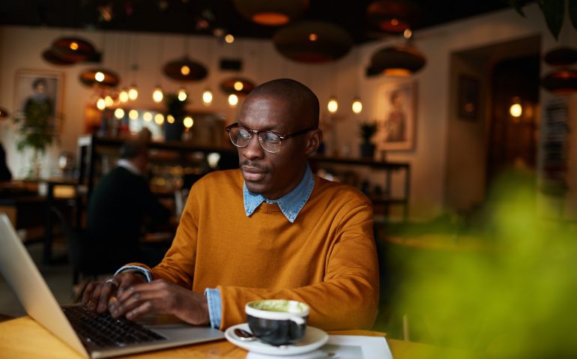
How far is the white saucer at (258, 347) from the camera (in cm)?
83.9
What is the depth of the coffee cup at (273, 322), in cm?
82.8
